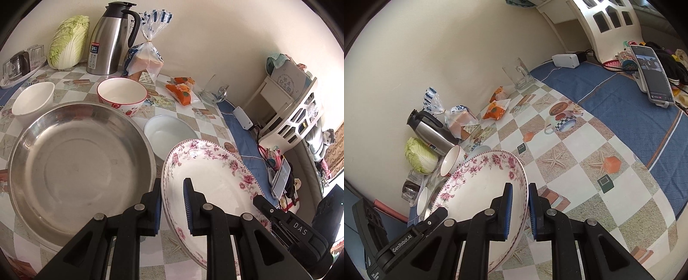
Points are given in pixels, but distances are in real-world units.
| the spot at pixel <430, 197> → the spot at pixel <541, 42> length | 0.777 m |
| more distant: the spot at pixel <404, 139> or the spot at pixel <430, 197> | the spot at pixel <404, 139> |
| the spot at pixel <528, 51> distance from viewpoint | 0.482 m |
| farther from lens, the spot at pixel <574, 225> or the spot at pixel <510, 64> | the spot at pixel <510, 64> |
